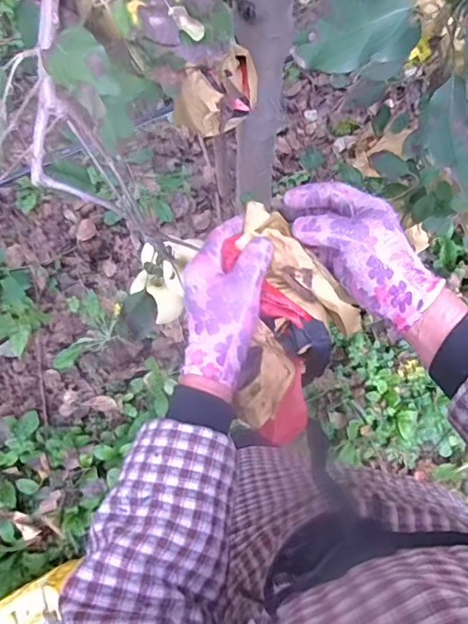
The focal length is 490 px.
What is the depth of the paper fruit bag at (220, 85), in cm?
56.0
